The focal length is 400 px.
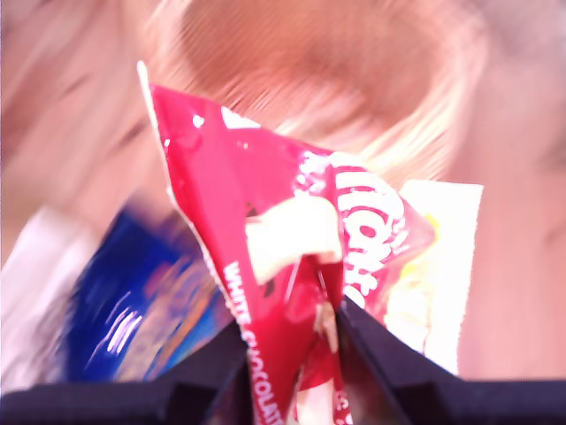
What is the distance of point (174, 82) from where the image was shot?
0.280 m

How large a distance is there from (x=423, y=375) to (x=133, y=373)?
0.503ft

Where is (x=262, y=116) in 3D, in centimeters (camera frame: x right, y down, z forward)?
(-2.3, -8.7, 34.7)

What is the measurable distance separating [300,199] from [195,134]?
0.036 meters

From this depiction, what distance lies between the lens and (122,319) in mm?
197

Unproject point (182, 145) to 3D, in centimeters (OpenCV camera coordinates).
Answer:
(-2.6, -1.7, 9.6)

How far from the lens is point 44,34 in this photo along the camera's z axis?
486 mm

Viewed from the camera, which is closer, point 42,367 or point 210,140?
point 210,140

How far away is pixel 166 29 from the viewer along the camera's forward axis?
27.1 centimetres

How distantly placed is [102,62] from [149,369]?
38.4 cm

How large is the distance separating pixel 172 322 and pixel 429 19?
0.237 m

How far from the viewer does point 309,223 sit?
0.114m

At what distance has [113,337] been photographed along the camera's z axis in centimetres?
19.3

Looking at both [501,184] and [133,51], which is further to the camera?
[133,51]

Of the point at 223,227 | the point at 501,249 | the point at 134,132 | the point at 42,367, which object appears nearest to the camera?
the point at 223,227

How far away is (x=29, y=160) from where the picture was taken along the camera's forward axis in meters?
0.393

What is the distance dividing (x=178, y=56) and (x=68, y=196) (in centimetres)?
17.7

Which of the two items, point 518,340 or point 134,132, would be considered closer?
point 518,340

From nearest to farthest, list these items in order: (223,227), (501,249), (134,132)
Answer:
(223,227) → (501,249) → (134,132)

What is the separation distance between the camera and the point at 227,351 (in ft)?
0.302

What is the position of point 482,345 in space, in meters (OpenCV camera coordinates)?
(0.130, 0.086, 0.270)

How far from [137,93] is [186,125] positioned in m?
0.363

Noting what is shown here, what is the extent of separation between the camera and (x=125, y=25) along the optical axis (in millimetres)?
476
